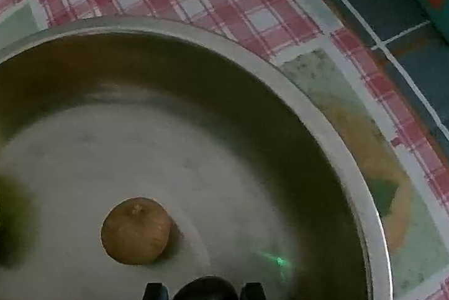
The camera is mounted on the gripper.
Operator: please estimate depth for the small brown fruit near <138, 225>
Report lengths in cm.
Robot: That's 13.4cm.
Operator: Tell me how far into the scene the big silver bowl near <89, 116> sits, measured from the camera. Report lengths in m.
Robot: Estimated at 0.170m.
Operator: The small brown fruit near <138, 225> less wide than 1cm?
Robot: no
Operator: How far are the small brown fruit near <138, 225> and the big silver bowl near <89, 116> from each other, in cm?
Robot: Estimated: 6.7cm.
